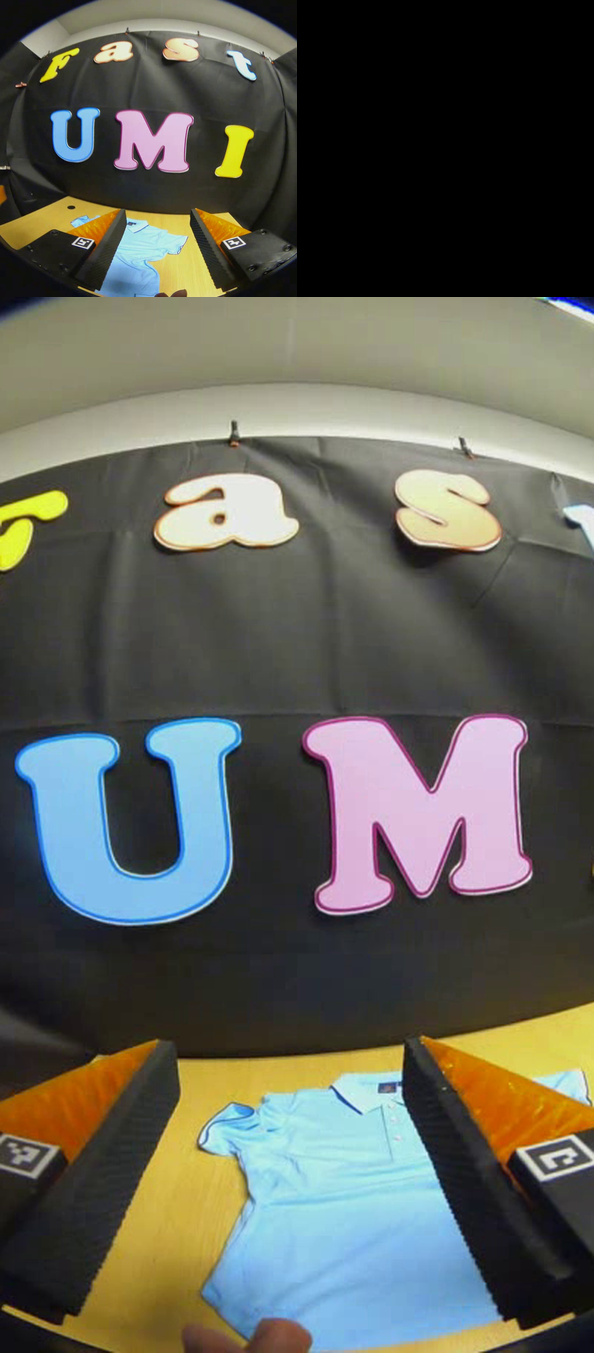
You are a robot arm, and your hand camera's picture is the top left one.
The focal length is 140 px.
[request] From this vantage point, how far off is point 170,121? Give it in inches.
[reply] 23.1 in, roughly.
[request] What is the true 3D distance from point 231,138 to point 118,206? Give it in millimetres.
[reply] Looks like 769 mm.
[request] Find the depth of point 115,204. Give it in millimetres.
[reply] The depth is 717 mm.
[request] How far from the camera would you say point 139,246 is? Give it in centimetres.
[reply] Estimated at 39.2 cm.
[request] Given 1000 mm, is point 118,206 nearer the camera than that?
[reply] yes
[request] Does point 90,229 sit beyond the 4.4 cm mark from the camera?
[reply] yes
